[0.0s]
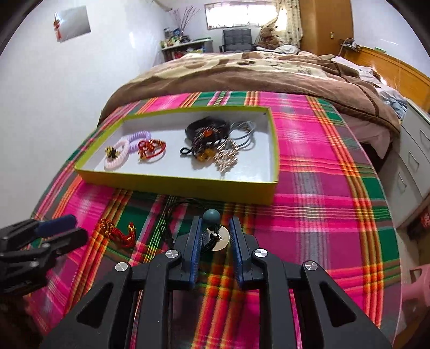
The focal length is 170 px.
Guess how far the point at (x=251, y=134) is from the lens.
About 0.232 m
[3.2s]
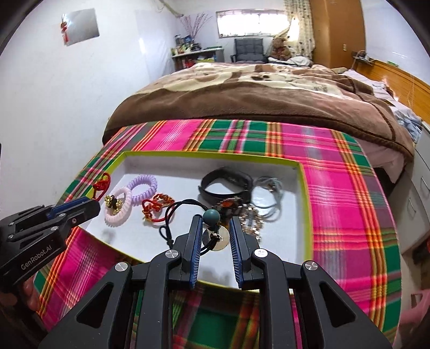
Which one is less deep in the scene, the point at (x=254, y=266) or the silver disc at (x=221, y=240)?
The point at (x=254, y=266)
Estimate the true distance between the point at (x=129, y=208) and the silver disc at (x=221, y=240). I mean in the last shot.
About 0.142 m
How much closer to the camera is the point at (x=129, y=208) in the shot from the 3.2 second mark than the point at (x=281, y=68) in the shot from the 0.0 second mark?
0.592 m
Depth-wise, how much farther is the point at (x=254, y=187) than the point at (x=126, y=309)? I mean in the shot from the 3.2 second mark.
About 0.164 m
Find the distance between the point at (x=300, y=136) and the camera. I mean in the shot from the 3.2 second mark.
About 0.282 m
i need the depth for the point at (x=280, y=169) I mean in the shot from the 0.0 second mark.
About 0.183 m
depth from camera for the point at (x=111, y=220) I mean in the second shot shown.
About 0.185 m
